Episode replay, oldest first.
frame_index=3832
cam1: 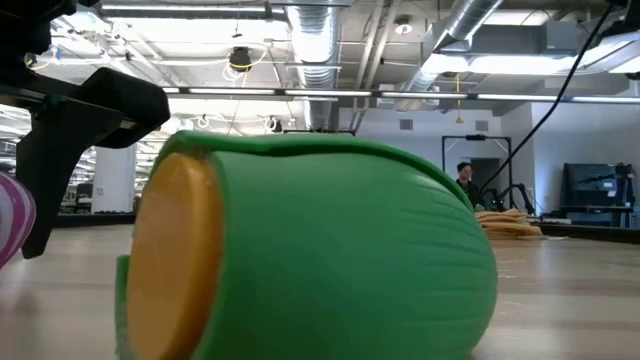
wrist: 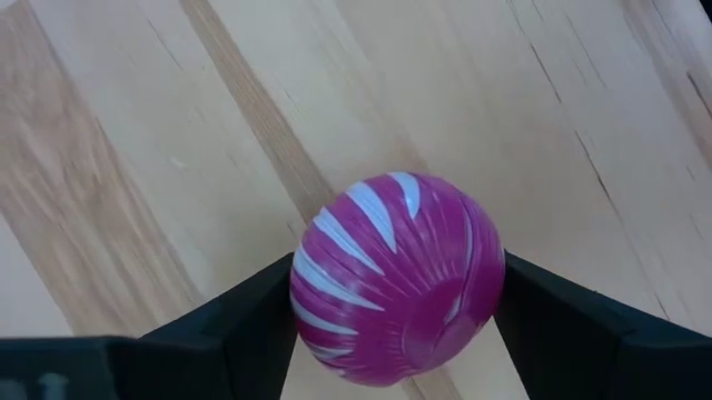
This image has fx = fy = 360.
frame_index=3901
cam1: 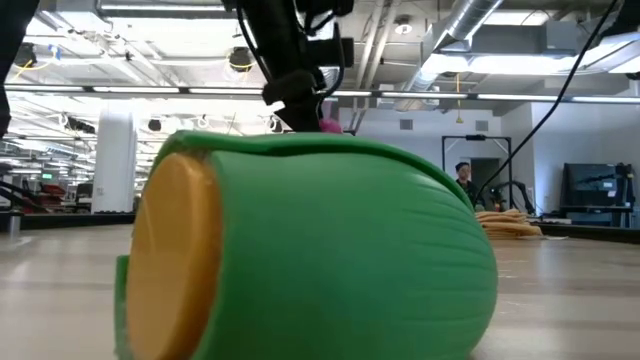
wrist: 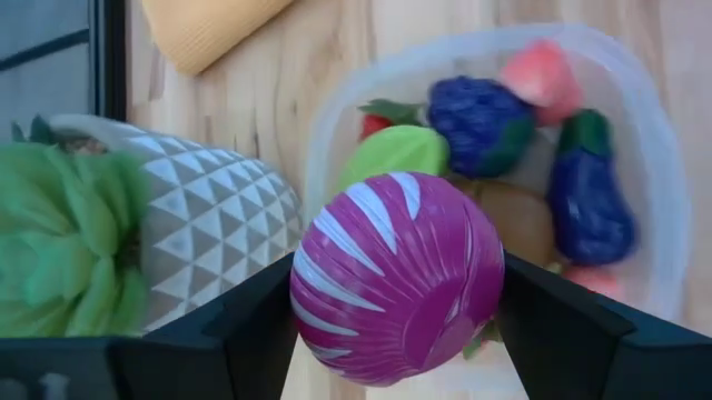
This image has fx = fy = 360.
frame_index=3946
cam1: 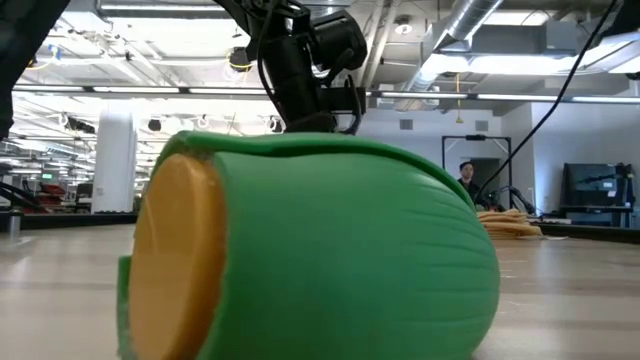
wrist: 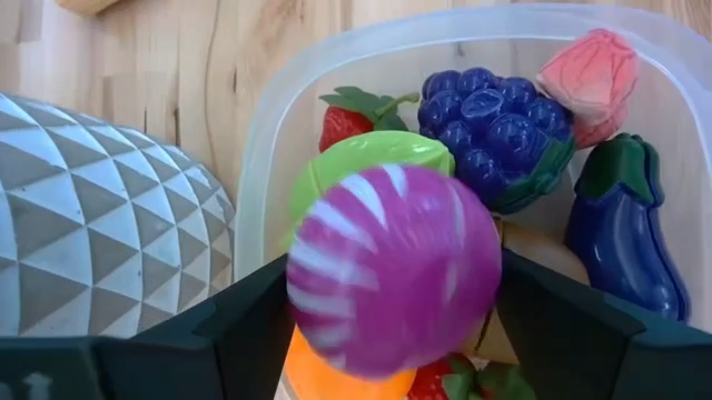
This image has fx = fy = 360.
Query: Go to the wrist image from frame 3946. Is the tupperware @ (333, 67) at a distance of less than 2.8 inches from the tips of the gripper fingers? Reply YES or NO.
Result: NO.
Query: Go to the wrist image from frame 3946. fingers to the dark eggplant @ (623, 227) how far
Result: ~3.2 inches.
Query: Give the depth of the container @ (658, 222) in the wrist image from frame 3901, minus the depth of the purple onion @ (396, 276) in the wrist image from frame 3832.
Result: 4.1 inches.
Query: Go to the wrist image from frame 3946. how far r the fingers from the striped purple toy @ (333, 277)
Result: ~1.4 inches.
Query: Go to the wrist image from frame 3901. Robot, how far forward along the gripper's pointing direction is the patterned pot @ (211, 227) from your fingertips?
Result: ~2.3 inches.
